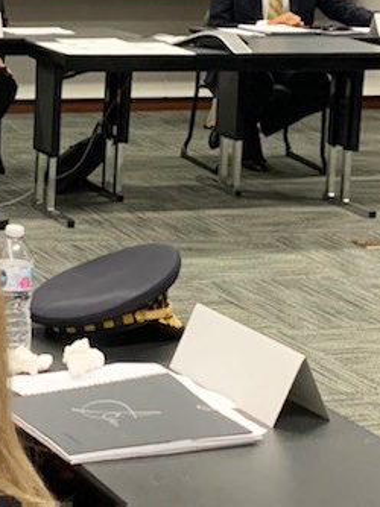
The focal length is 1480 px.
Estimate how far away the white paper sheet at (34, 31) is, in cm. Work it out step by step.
Edges: (4, 32), (72, 30)
Physical span ≈ 31.7 cm
Span in the image = √((72 − 4)² + (32 − 30)²) = 68 px
Distance = focal length × physical span ÷ span in the image = 1480 × 31.7 ÷ 68 = 689.9 cm
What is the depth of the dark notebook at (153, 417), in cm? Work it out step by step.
Edges: (12, 398), (263, 433)
Physical span ≈ 36.0 cm
Span in the image = √((263 − 12)² + (433 − 398)²) = 253 px
Distance = focal length × physical span ÷ span in the image = 1480 × 36.0 ÷ 253 = 210.6 cm
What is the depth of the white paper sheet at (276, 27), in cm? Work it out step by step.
Edges: (237, 28), (310, 28)
Physical span ≈ 36.0 cm
Span in the image = 310 − 237 = 73 px
Distance = focal length × physical span ÷ span in the image = 1480 × 36.0 ÷ 73 = 729.9 cm
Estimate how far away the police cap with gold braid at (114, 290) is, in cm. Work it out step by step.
Edges: (32, 293), (174, 284)
Physical span ≈ 24.2 cm
Span in the image = √((174 − 32)² + (293 − 284)²) = 142 px
Distance = focal length × physical span ÷ span in the image = 1480 × 24.2 ÷ 142 = 252.2 cm
